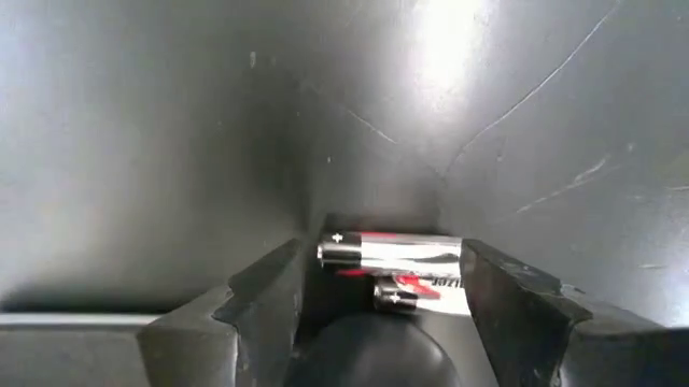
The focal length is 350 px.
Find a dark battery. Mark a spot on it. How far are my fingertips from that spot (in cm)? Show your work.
Where the fingertips would meet: at (382, 254), depth ≈ 10.9 cm
Dark battery: at (367, 253), depth ≈ 12.6 cm
Forward = object depth - fingertip depth = 12.6 - 10.9 = 1.7 cm
Right of the fingertips ≈ -0.4 cm
Down from the fingertips ≈ 0.2 cm
Straight-line distance = sqrt(forward^2 + right^2 + down^2) = sqrt(1.7^2 + (-0.4)^2 + 0.2^2) = 1.8 cm
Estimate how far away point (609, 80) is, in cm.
12.3
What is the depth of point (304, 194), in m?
0.130
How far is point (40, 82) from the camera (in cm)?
11.7
